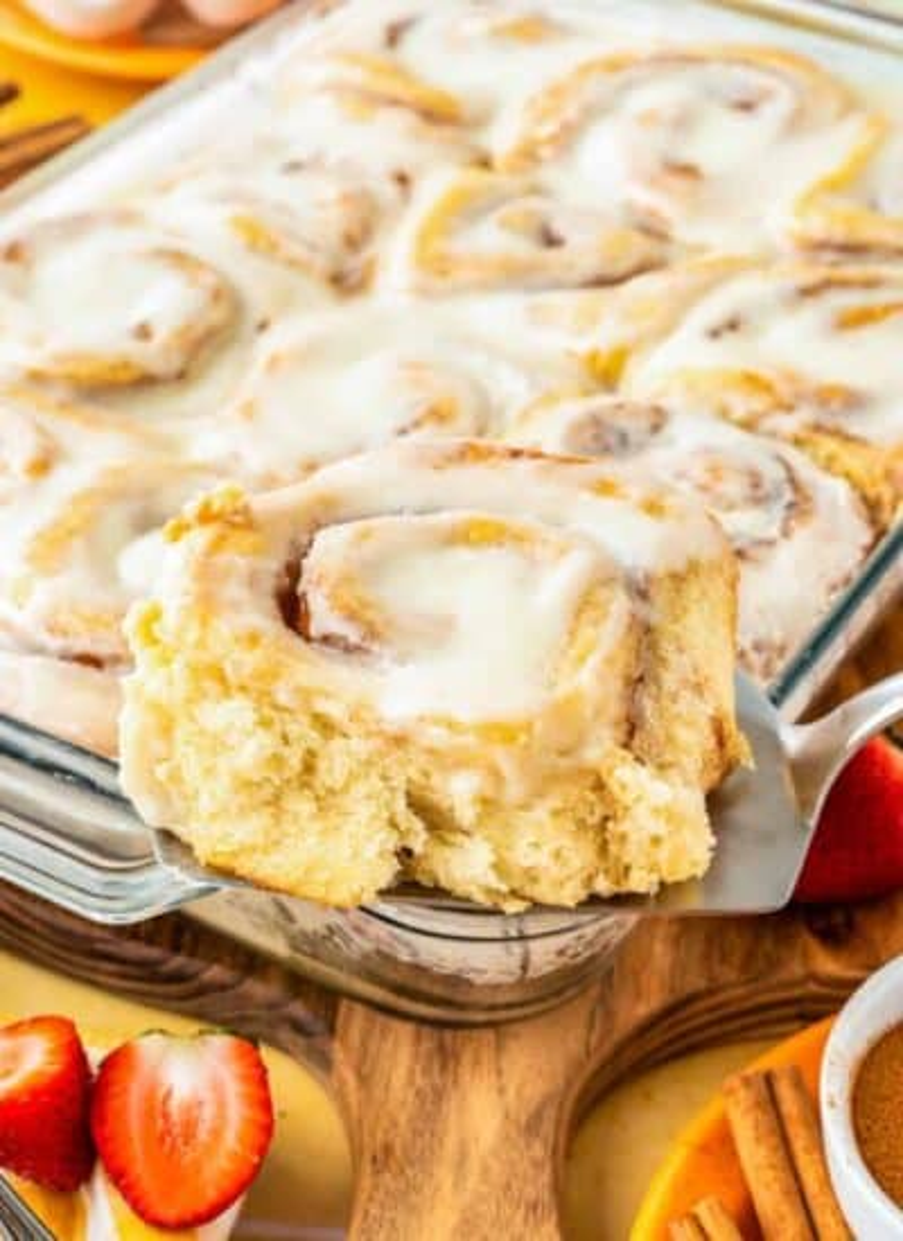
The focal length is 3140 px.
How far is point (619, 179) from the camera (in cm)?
66.0
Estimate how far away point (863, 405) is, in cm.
58.9
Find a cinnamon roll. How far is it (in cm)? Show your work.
Position in the image: (439, 680)
Edges: (127, 689), (732, 671)
Size in pixels = √((732 - 127)² + (689 - 671)²) = 605 px
Real size ≈ 8.8 cm
Depth = focal length × real size / size in pixels = 3140 × 8.8 / 605 = 45.7 cm
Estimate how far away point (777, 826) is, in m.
0.47
